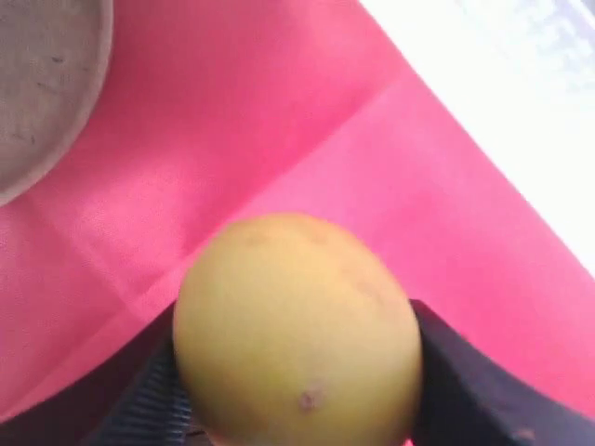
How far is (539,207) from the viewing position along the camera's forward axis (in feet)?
0.60

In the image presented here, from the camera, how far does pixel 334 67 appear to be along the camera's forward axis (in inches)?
6.61

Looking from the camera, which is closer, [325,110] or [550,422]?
[550,422]

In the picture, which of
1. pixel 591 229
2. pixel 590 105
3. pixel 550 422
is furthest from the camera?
pixel 591 229

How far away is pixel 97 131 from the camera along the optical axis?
170 mm

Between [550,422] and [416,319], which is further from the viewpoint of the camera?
[416,319]

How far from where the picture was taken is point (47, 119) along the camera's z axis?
16.3cm

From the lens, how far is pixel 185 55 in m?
0.17

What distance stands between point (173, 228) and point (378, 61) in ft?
0.32

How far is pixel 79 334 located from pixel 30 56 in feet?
0.34

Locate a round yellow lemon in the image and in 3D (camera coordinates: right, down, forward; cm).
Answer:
(298, 329), at (0.1, 2.2, 8.2)

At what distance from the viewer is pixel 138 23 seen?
6.60 inches

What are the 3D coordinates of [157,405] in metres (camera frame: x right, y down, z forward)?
(-0.026, 0.037, 0.086)

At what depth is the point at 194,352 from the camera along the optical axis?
0.09 meters

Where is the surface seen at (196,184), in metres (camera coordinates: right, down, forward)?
(-0.037, -0.008, 0.172)

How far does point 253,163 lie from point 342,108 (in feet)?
0.13

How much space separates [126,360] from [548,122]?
0.17 metres

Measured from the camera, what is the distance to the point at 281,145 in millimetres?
171
